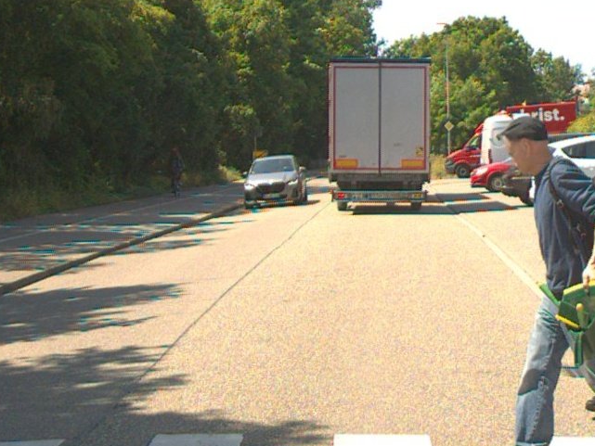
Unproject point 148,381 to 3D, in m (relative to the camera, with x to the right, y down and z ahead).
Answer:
(-1.04, 1.06, 10.68)

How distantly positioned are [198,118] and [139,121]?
7985 mm

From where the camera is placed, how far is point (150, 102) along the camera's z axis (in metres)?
67.2

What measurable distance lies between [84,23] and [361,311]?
33979 millimetres

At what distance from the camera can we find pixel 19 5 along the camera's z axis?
39.1m

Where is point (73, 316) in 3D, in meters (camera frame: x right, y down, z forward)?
(-2.30, 0.91, 15.65)

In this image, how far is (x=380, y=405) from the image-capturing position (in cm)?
944

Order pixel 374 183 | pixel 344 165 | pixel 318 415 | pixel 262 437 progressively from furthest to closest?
1. pixel 374 183
2. pixel 344 165
3. pixel 318 415
4. pixel 262 437

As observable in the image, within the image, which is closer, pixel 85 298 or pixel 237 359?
pixel 237 359

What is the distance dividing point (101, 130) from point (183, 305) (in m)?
39.7

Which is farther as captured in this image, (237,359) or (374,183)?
(374,183)

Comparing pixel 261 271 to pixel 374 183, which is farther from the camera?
pixel 374 183

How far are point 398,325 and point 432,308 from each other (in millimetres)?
1438

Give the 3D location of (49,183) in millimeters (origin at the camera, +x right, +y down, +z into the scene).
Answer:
(-7396, -1147, 45361)

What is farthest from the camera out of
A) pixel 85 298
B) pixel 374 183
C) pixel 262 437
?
pixel 374 183

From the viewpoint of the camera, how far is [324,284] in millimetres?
17698

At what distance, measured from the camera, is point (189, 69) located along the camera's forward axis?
221 feet

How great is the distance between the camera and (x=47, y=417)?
9.34 m

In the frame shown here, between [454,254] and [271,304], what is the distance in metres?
7.07

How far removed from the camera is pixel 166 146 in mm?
70667

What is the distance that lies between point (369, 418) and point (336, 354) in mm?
2863

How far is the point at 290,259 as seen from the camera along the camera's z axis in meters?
21.8

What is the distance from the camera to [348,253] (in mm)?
22618
